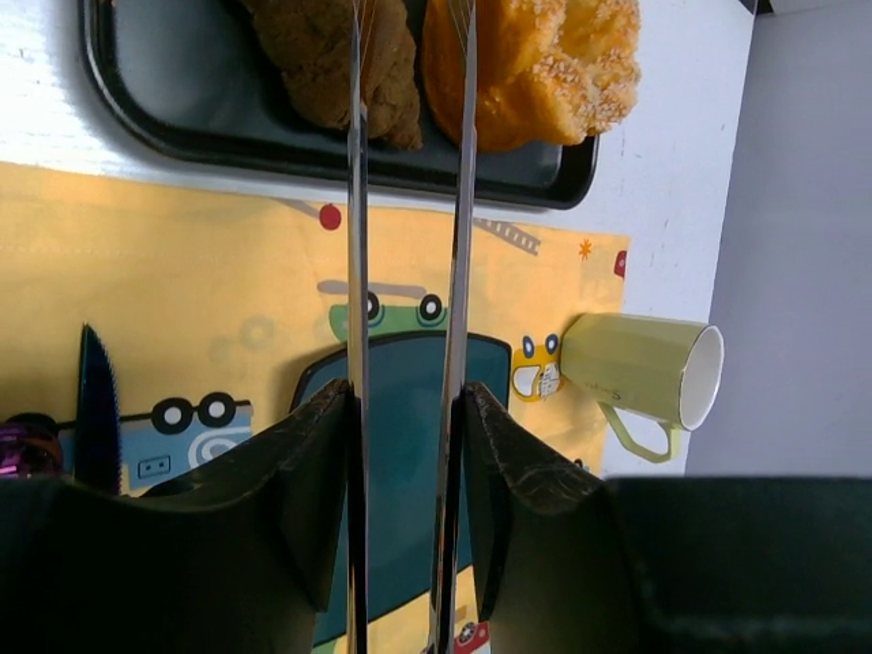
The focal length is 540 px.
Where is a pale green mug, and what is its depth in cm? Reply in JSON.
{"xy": [656, 368], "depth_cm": 39.6}
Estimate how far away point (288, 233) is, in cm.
27.6
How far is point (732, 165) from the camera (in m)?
0.721
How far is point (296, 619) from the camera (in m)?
0.090
